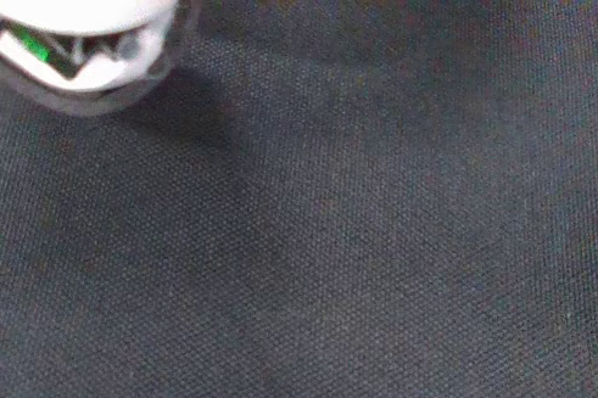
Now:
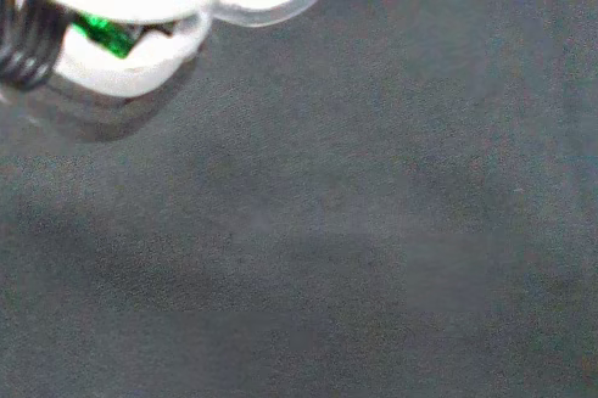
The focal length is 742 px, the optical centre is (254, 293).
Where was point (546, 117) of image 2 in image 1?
out of view
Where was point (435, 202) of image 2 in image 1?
out of view
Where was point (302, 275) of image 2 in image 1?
[569, 152]
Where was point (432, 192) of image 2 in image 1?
out of view
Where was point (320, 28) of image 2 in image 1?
out of view
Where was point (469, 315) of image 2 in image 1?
out of view
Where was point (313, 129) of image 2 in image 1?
out of view
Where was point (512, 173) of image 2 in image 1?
out of view
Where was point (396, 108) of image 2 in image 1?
out of view
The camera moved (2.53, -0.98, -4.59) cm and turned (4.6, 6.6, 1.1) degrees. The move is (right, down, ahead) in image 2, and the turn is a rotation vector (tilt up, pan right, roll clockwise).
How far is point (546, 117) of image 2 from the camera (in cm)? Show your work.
Match in image 1: out of view, so can't triangulate
Depth by eye ~ 20.7 cm
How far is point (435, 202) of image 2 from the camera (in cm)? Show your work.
Match in image 1: out of view, so can't triangulate
Depth by eye ~ 19.0 cm
